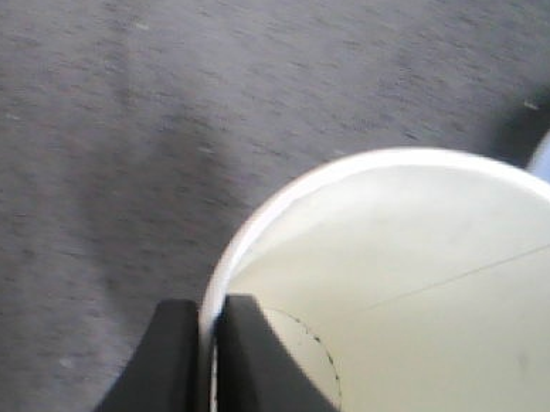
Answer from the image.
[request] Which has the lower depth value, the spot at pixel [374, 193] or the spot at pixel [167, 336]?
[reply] The spot at pixel [167, 336].
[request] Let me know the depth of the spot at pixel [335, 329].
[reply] 7.8 inches.
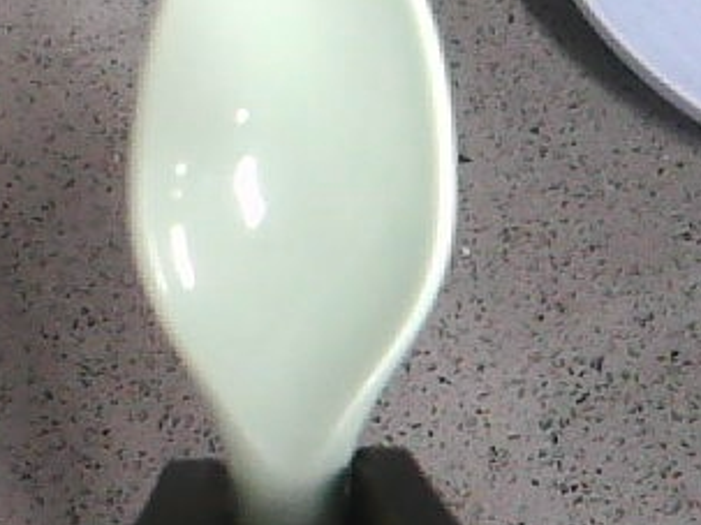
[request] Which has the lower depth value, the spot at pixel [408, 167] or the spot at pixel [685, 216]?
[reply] The spot at pixel [408, 167].
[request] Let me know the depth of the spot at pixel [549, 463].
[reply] 11.7 inches.
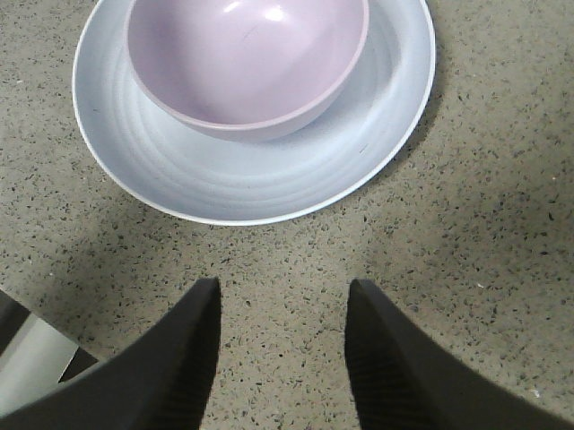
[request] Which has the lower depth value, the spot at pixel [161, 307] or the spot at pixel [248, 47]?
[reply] The spot at pixel [161, 307].
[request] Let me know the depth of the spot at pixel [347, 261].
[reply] 9.7 inches.
